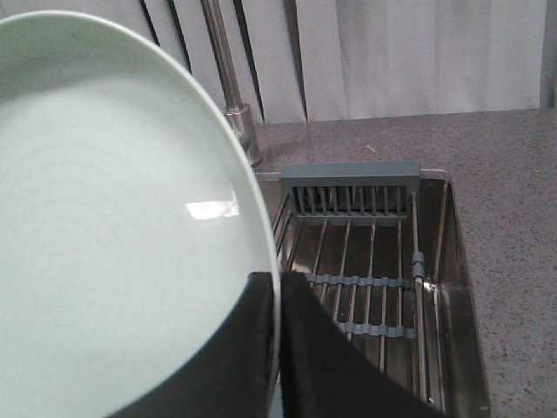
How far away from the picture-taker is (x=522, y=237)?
438 millimetres

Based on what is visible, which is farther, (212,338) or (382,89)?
(382,89)

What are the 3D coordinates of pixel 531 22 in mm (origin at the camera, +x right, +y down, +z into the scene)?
(342, -240, 590)

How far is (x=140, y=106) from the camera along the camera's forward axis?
154mm

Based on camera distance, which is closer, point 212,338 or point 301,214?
point 212,338

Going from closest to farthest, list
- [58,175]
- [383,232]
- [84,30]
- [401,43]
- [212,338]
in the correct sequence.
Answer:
[212,338], [84,30], [58,175], [383,232], [401,43]

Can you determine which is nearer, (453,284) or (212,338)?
(212,338)

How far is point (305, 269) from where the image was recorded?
0.561 m

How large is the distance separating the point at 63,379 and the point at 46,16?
0.127m

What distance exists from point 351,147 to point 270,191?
140mm

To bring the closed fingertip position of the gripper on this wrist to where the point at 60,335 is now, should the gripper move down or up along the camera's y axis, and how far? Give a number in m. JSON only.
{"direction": "down", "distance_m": 0.021}

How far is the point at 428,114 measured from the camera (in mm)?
699

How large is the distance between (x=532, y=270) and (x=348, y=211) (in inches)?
10.40

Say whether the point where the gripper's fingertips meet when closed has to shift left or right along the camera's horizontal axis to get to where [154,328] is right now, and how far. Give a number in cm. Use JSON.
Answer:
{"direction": "left", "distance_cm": 4.4}

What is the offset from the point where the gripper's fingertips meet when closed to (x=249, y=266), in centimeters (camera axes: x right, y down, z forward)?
(-1.0, -0.7, 2.6)

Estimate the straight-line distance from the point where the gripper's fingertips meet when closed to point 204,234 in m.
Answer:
0.046

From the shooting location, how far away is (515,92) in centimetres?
65.1

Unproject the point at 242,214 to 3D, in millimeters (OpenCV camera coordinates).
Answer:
(-13, 6, 149)

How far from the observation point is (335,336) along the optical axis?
84 millimetres

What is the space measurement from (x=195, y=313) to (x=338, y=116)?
2.073 feet

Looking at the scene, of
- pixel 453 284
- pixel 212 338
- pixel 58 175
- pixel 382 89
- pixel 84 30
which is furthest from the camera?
pixel 382 89

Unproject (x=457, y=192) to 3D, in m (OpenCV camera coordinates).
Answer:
(0.212, -0.008, 0.518)

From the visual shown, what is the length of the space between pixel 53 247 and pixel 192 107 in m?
0.078

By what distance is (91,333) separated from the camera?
0.162 m

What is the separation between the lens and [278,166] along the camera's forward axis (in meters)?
0.649

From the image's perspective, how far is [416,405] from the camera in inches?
2.45

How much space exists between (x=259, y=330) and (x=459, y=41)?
2.160 feet
